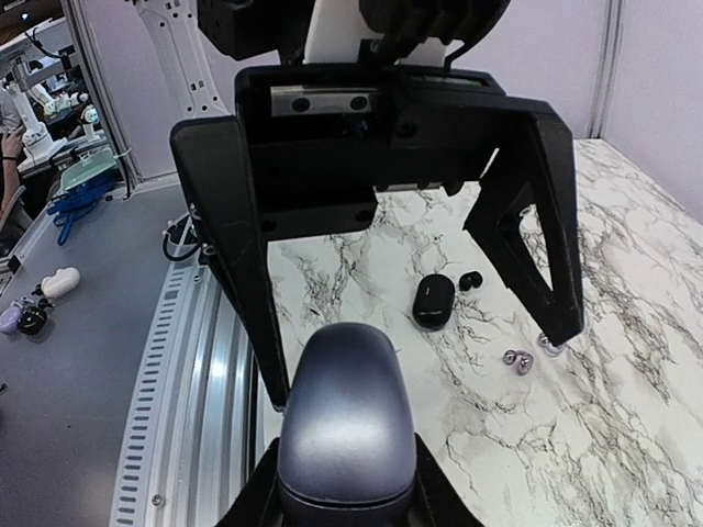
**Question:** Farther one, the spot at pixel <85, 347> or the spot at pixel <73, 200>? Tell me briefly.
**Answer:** That would be the spot at pixel <73, 200>.

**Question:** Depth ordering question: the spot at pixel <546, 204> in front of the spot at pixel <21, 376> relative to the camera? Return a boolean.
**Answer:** True

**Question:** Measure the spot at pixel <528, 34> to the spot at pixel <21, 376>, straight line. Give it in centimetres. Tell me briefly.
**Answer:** Straight line: 100.5 cm.

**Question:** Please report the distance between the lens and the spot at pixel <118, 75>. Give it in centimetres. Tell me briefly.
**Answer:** I'd estimate 55.2 cm.

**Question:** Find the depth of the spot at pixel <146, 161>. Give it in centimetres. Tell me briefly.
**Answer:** 67.5 cm.

